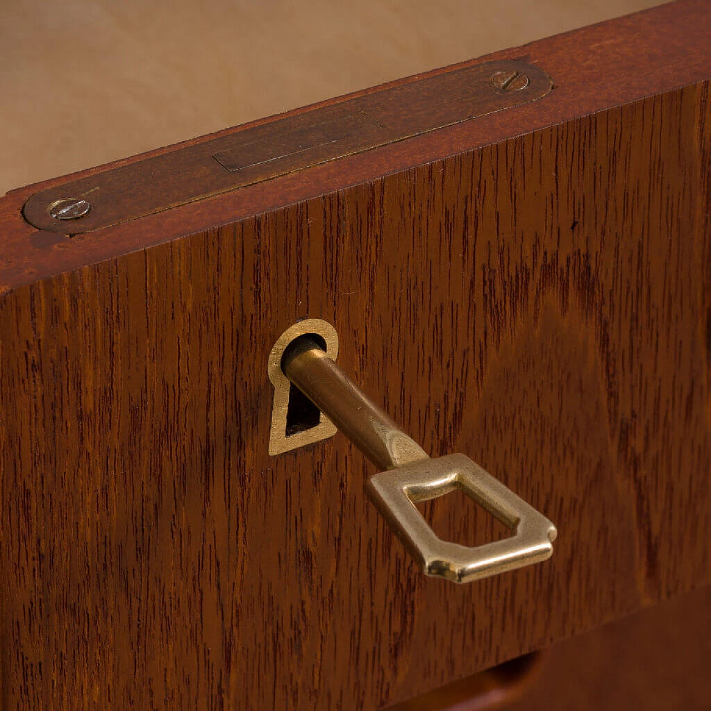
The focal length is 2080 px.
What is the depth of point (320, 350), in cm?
28.4
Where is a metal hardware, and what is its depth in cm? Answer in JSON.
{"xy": [289, 144], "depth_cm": 28.3}
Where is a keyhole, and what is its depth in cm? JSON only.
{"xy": [300, 401], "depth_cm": 29.3}
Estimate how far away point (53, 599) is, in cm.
28.5
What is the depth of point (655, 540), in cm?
35.0
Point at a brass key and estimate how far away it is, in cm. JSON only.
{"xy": [418, 479], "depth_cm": 25.7}
